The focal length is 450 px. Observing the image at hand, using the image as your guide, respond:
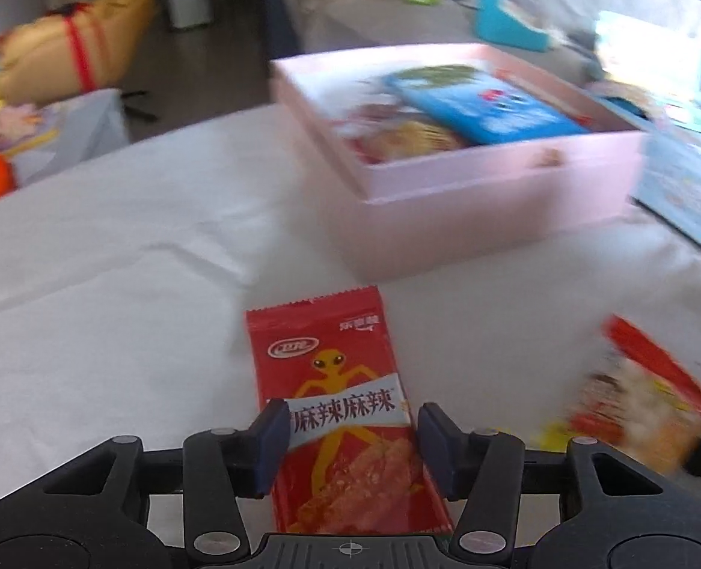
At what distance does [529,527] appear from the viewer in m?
0.14

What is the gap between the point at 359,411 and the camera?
0.15 m

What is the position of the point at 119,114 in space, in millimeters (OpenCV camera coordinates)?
(-552, -415, 928)

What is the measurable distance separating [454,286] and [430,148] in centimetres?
8.1

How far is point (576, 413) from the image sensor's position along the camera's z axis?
165 millimetres

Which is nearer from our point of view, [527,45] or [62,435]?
[62,435]

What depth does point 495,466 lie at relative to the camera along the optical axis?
0.08m

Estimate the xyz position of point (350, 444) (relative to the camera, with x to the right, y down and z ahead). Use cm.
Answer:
(0.0, 5.4, 14.6)

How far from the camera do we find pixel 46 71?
1.24m

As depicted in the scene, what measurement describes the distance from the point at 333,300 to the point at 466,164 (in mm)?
89

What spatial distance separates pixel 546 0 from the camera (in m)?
1.11

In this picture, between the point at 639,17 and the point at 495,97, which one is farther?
the point at 639,17

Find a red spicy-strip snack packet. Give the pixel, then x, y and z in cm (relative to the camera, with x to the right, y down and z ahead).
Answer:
(342, 419), at (-0.3, 4.7, 15.3)

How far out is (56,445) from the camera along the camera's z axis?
162 millimetres

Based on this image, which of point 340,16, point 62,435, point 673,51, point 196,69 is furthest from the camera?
point 196,69

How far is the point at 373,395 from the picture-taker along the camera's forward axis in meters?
0.16

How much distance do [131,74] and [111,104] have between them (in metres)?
1.96

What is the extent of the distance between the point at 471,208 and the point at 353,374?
0.350 ft
